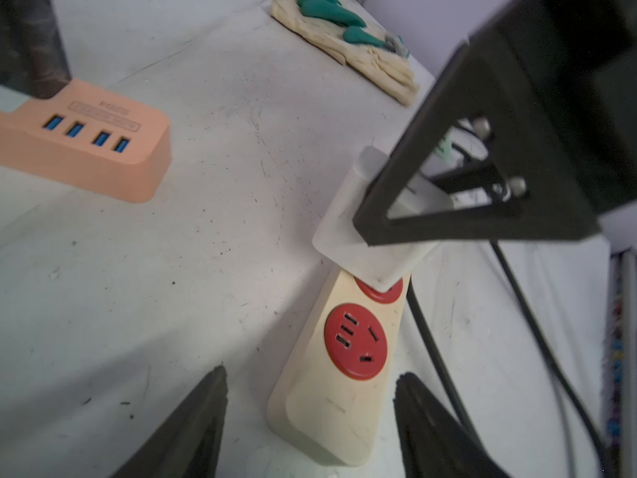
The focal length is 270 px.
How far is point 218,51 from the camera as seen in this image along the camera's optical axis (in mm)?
284

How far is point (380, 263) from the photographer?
5.74 inches

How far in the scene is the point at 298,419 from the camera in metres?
0.114

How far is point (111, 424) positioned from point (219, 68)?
28.2 cm

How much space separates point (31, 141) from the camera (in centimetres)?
12.9

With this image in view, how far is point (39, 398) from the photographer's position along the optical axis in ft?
0.347

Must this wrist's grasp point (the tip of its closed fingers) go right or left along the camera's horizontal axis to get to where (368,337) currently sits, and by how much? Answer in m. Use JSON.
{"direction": "right", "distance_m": 0.027}

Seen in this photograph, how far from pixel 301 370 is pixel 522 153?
115 mm

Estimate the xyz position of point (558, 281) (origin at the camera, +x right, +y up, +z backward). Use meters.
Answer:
(0.284, -0.047, -0.322)

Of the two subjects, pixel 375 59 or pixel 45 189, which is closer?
pixel 45 189

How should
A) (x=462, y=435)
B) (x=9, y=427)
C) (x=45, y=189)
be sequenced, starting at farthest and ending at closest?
(x=45, y=189)
(x=9, y=427)
(x=462, y=435)

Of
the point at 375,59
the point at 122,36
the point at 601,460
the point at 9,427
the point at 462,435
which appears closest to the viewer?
the point at 462,435

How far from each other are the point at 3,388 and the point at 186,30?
31.5cm

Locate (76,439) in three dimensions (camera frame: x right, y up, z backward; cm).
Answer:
(-9.5, -7.4, -10.4)

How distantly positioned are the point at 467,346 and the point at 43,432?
246 millimetres

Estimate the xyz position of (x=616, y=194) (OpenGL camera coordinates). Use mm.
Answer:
(88, 12, -80)

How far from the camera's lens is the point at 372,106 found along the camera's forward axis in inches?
14.38

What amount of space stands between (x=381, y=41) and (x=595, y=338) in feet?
1.613

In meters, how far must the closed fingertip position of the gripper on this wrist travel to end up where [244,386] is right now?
0.059

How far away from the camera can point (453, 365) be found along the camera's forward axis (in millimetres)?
197

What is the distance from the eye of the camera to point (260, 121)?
0.251 m

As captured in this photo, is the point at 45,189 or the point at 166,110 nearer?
the point at 45,189

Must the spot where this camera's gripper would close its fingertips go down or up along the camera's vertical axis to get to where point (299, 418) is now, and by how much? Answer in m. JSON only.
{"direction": "down", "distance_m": 0.022}

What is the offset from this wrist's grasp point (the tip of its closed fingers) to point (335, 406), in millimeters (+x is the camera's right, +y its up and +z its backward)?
(9, -21, -26)

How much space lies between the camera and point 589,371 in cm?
25.7

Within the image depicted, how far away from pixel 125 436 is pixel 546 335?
33.2 centimetres

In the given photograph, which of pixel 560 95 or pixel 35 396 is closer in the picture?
pixel 560 95
